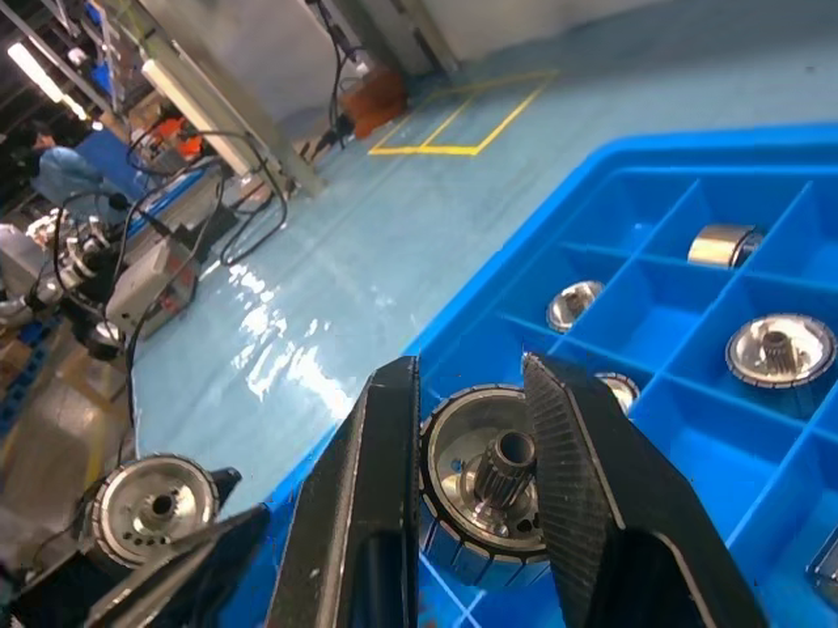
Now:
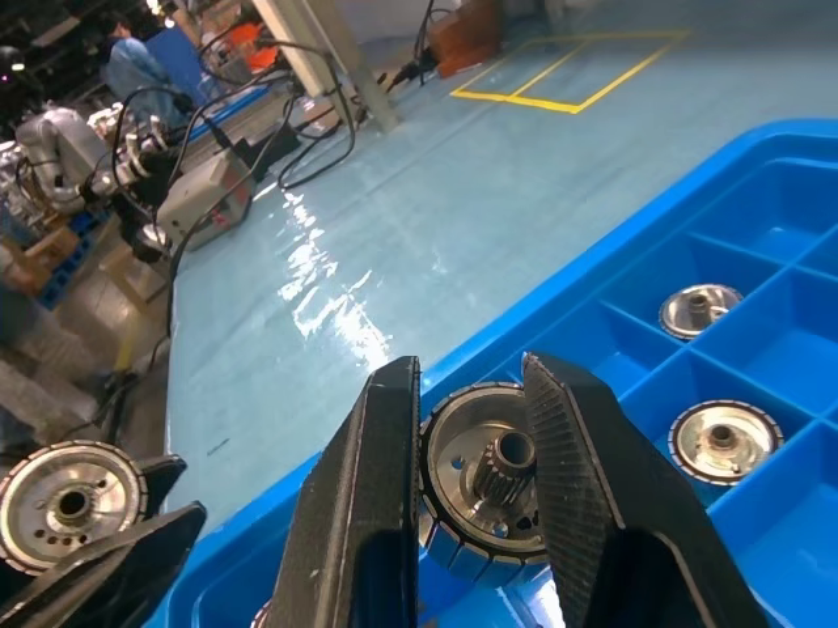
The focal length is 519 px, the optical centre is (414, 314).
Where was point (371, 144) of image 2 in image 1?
[303, 209]
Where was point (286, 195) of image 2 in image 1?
[230, 270]
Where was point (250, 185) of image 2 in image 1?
[194, 266]
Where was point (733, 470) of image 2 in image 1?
hidden
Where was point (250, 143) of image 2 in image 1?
[189, 227]
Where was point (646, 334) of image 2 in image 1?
[534, 333]
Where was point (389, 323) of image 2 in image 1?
[339, 366]
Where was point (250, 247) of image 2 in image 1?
[201, 325]
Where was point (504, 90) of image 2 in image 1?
[415, 142]
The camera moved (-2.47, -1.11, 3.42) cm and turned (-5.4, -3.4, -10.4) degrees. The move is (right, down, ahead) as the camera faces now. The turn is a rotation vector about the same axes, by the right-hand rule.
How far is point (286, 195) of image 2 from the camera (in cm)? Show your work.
In image 1: (230, 270)
Lens distortion: small
Without the rotation = (230, 270) rotated by (5.4, 3.4, 10.4) degrees = (277, 192)
Shift in x = 277 - 286 = -9 px, too small to triangulate
Depth ~ 77.1 cm
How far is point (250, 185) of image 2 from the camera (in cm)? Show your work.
In image 1: (194, 266)
Lens distortion: small
Without the rotation = (194, 266) rotated by (5.4, 3.4, 10.4) degrees = (243, 182)
Shift in x = 243 - 250 = -7 px, too small to triangulate
Depth ~ 85.2 cm
